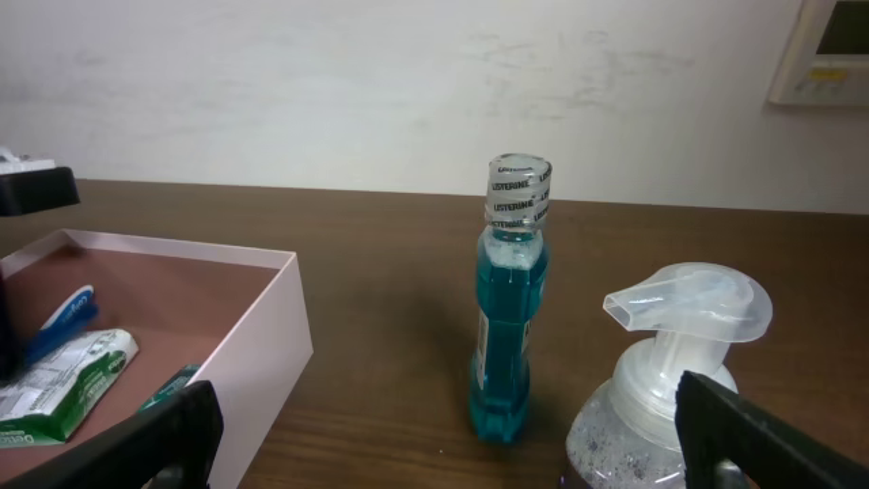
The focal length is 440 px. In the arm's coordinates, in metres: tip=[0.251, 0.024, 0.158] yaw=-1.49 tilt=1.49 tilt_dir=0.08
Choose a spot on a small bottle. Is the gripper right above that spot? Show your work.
Small bottle: at (698, 303)
Going straight down, the gripper lands: below the image
Error right in the image ≈ 0.085 m
Error up in the image ≈ 0.046 m
Image right, in the arm's axes = (cos(yaw), sin(yaw)) = (cos(-1.49), sin(-1.49)) = (0.081, -0.997)
Image up, in the arm's axes = (-sin(yaw), cos(yaw)) = (0.997, 0.081)
Move = error right * image right + error up * image up = 0.085 * (0.081, -0.997) + 0.046 * (0.997, 0.081) = (0.053, -0.081) m
Target = tip + move = (0.251, 0.024) + (0.053, -0.081) = (0.304, -0.057) m
Distance to move = sqrt(0.053^2 + (-0.081)^2) = 0.097 m
Lined up (within 0.02 m)? 0.097 >= 0.02, so no
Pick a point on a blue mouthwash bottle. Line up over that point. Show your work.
Blue mouthwash bottle: at (511, 246)
Going straight down, the gripper lands: below the image
Error right in the image ≈ 0.039 m
Error up in the image ≈ 0.123 m
Image right, in the arm's axes = (cos(yaw), sin(yaw)) = (cos(-1.49), sin(-1.49)) = (0.081, -0.997)
Image up, in the arm's axes = (-sin(yaw), cos(yaw)) = (0.997, 0.081)
Move = error right * image right + error up * image up = 0.039 * (0.081, -0.997) + 0.123 * (0.997, 0.081) = (0.126, -0.029) m
Target = tip + move = (0.251, 0.024) + (0.126, -0.029) = (0.377, -0.005) m
Distance to move = sqrt(0.126^2 + (-0.029)^2) = 0.129 m
Lined up before the move (within 0.02 m)? 0.129 >= 0.02, so no
